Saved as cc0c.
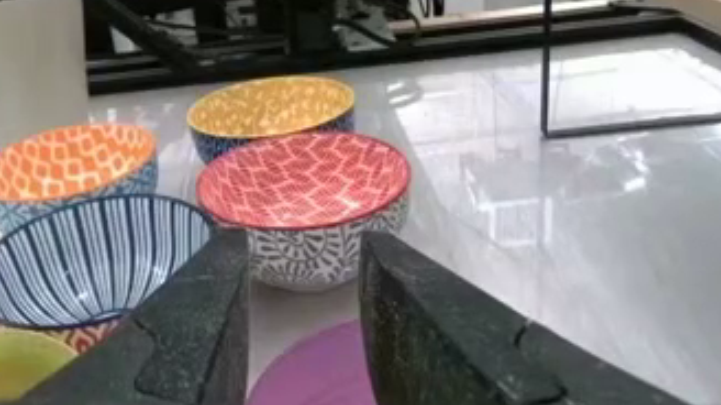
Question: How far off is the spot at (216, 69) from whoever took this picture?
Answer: 772 millimetres

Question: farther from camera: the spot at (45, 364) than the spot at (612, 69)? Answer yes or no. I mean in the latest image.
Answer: no

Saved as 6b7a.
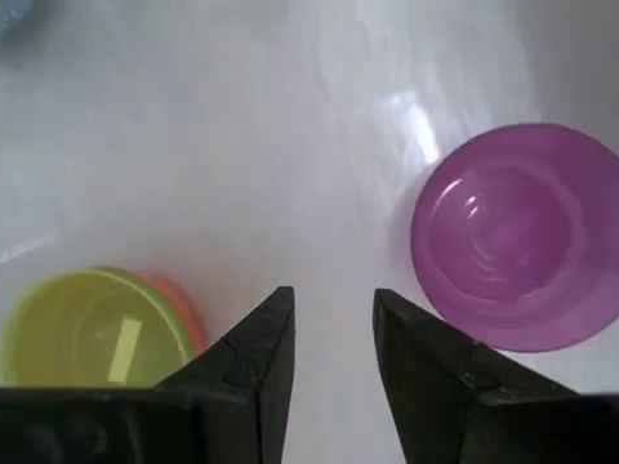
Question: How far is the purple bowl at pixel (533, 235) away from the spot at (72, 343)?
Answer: 291 millimetres

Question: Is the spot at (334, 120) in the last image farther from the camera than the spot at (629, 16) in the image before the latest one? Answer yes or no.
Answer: no

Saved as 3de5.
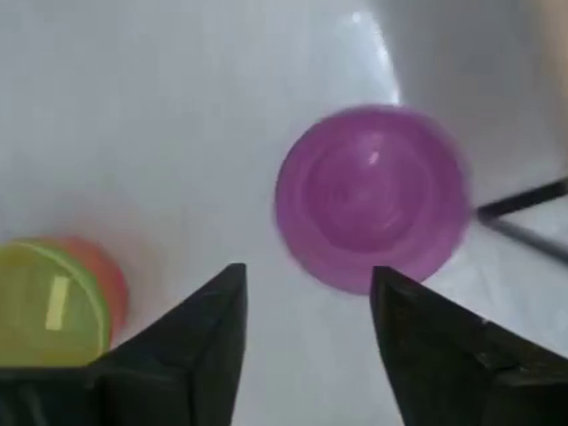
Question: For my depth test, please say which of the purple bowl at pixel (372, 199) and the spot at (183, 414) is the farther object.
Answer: the purple bowl at pixel (372, 199)

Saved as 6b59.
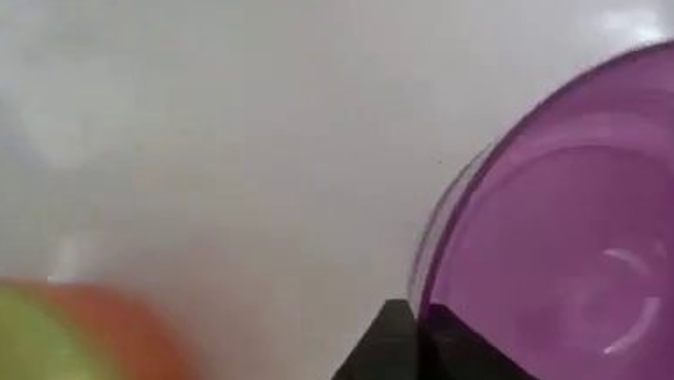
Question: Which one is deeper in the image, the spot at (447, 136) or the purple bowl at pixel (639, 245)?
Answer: the spot at (447, 136)

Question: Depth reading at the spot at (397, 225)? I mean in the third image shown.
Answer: 313 millimetres

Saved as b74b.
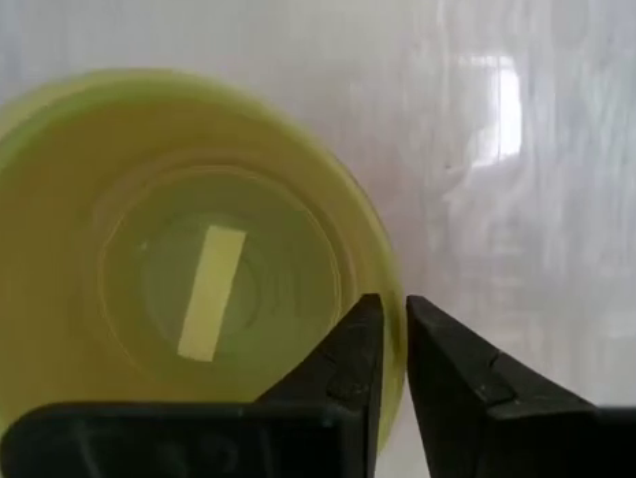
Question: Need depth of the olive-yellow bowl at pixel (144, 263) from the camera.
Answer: 145 millimetres

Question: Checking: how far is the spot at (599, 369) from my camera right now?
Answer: 148 millimetres

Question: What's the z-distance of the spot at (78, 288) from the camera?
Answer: 138 millimetres

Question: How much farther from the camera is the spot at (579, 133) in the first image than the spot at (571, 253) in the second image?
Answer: 357 millimetres

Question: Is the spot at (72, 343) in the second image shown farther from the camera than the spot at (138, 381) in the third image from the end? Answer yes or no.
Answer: yes

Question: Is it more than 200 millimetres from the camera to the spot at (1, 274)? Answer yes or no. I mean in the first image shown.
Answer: yes

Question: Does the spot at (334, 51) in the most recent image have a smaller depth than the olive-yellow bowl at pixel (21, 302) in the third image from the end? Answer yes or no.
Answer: yes

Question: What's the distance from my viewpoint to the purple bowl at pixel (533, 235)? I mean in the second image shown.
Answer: 254 millimetres

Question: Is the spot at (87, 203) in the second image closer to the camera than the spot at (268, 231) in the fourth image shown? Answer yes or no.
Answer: no

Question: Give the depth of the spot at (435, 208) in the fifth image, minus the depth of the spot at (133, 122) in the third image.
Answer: -172 millimetres

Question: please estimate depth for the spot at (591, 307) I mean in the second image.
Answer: 240 millimetres

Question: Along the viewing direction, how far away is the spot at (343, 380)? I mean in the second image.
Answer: 275 millimetres

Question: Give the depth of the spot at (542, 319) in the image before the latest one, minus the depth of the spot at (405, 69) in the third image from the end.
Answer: -148 millimetres

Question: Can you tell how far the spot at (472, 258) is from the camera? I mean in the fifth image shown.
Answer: 149 millimetres

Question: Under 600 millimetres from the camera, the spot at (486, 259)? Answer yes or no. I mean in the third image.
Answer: yes

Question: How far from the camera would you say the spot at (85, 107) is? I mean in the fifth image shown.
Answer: 110 millimetres

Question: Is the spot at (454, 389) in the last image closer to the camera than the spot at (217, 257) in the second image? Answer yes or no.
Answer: yes

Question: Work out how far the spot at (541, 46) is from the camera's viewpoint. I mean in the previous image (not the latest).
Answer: 157 millimetres

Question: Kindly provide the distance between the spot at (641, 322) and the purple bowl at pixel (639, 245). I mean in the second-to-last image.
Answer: 20 millimetres

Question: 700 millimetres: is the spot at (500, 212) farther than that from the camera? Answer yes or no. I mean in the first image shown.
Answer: no

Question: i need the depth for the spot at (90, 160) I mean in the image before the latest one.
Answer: 203 millimetres

